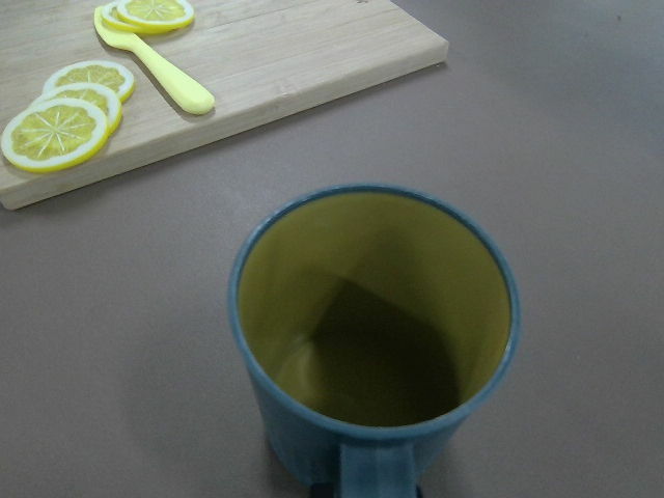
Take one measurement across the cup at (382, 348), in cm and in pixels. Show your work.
Real size ≈ 7.6 cm
Opposite edges: (242, 247), (470, 411)
Size in the image = √((470 − 242)² + (411 − 247)²) = 281 px
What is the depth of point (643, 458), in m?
0.204
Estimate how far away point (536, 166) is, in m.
0.316
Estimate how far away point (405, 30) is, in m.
0.387
